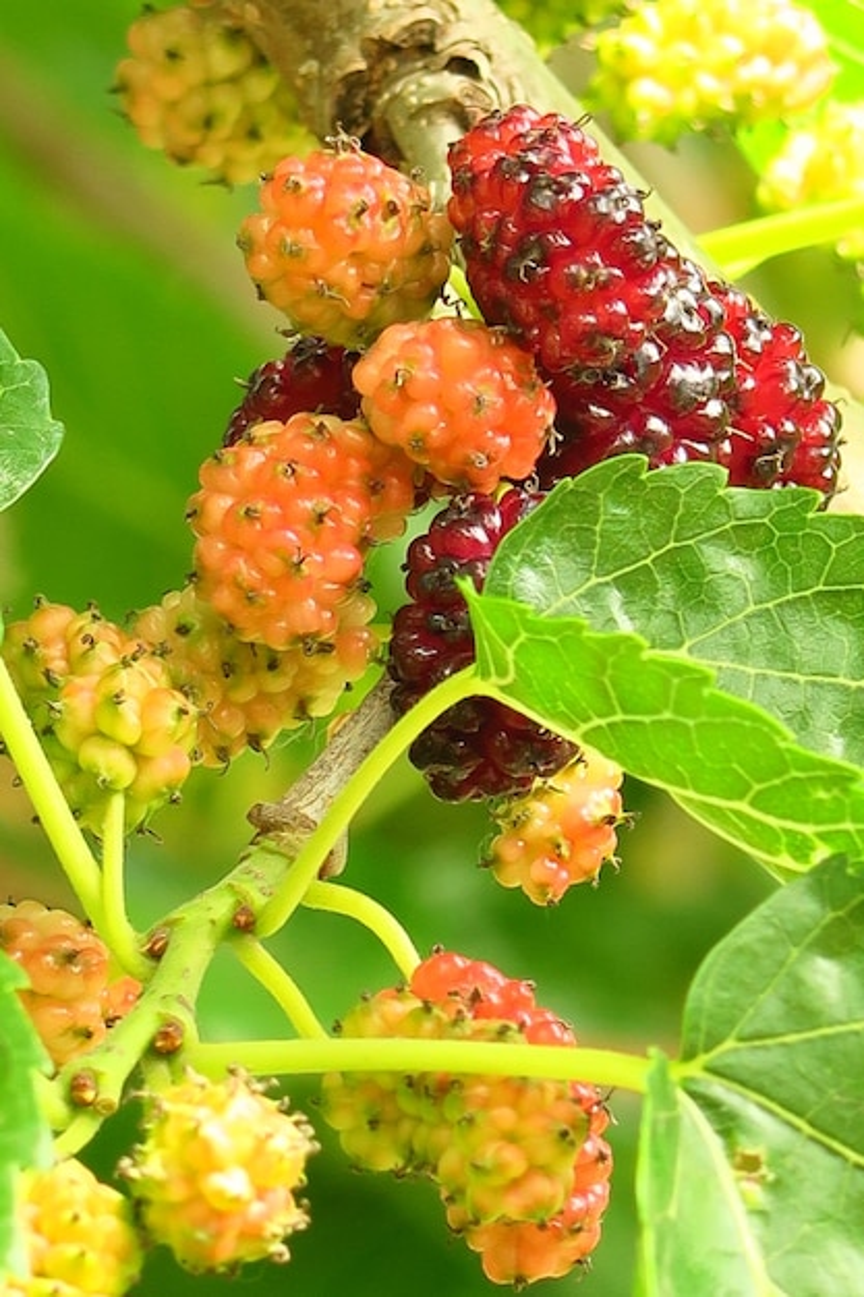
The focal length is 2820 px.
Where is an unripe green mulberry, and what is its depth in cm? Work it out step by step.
Location: (456, 1109)
Endpoints: (380, 991), (552, 1215)
Apparent size = √((552 - 380)² + (1215 - 991)²) = 282 px
Real size ≈ 1.8 cm
Distance from the camera = focal length × real size / apparent size = 2820 × 1.8 / 282 = 18.0 cm
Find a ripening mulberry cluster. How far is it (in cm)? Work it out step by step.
Location: (628, 318)
Endpoints: (454, 148), (827, 500)
Apparent size = √((827 - 454)² + (500 - 148)²) = 513 px
Real size ≈ 3.5 cm
Distance from the camera = focal length × real size / apparent size = 2820 × 3.5 / 513 = 19.2 cm
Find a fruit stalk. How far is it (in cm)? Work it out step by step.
Location: (423, 1057)
Endpoints: (191, 1053), (647, 1065)
Apparent size = √((647 - 191)² + (1065 - 1053)²) = 456 px
Real size ≈ 2.7 cm
Distance from the camera = focal length × real size / apparent size = 2820 × 2.7 / 456 = 16.7 cm
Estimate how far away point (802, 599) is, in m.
0.19
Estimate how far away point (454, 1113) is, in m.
0.17
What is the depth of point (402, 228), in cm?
19.5
